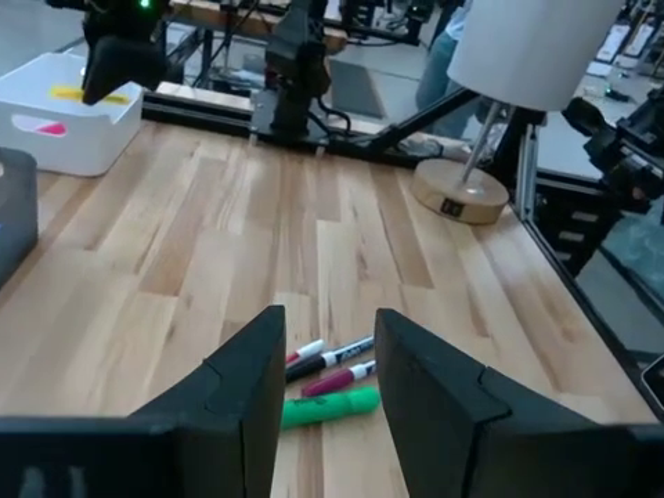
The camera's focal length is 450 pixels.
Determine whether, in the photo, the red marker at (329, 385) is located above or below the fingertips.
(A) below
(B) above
A
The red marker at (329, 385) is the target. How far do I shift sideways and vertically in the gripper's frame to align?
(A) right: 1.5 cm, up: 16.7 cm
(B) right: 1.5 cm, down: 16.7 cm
B
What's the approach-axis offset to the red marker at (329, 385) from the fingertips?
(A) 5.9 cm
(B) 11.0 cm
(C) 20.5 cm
C
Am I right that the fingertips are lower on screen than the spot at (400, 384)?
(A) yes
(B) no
B
